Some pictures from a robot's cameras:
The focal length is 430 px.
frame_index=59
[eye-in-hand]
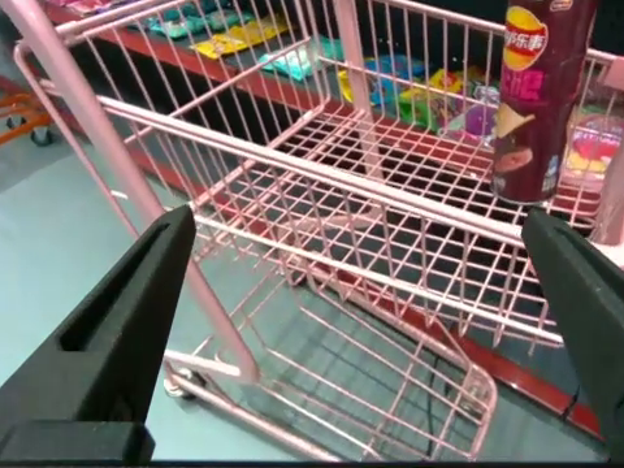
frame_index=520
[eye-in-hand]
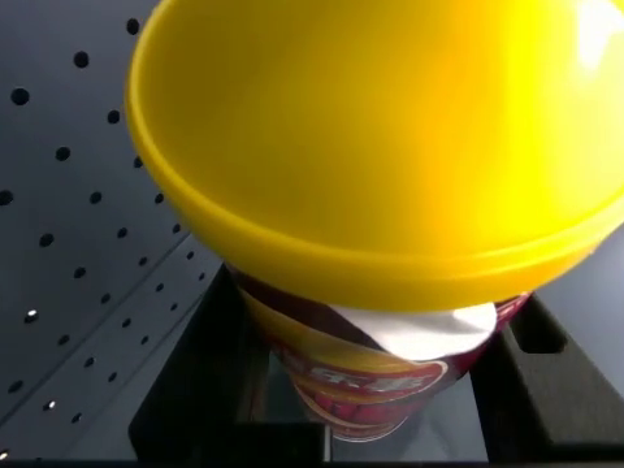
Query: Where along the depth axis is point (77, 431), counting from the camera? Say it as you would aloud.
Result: twenty-two centimetres
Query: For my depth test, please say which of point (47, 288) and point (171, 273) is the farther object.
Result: point (171, 273)
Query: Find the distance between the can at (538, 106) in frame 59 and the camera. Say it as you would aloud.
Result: thirty-five centimetres
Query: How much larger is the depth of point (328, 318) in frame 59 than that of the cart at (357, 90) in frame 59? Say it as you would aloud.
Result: thirty-eight centimetres
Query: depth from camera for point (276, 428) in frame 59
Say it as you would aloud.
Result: seventy-five centimetres
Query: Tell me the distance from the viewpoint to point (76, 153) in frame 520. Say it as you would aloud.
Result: eighteen centimetres
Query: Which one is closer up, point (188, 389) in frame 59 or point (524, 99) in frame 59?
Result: point (524, 99) in frame 59
